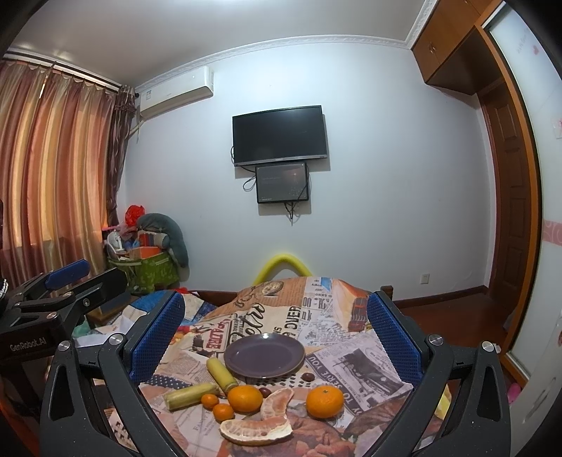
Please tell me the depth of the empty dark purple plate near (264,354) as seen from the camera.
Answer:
Roughly 48.8 centimeters from the viewpoint.
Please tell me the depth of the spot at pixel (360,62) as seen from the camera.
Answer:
Roughly 139.9 centimeters from the viewpoint.
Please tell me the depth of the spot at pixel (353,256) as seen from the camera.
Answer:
Roughly 166.5 centimeters from the viewpoint.
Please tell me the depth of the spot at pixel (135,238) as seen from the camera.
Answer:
Roughly 172.6 centimeters from the viewpoint.
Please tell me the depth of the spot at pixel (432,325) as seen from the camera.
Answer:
Roughly 127.8 centimeters from the viewpoint.
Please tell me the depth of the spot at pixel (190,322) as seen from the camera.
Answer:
Roughly 101.6 centimeters from the viewpoint.
